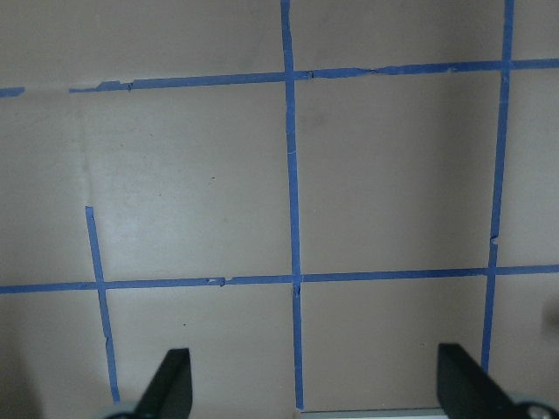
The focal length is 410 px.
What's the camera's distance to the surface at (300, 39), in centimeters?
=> Approximately 44.5 centimeters.
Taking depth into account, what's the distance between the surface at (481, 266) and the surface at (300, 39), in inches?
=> Approximately 13.5 inches.
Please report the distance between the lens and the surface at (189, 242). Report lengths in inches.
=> Approximately 19.6 inches.
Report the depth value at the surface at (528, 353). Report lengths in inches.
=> Approximately 20.5 inches.
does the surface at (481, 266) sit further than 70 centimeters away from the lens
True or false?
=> False.
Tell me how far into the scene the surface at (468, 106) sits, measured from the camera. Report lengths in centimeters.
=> Approximately 45.6 centimeters.
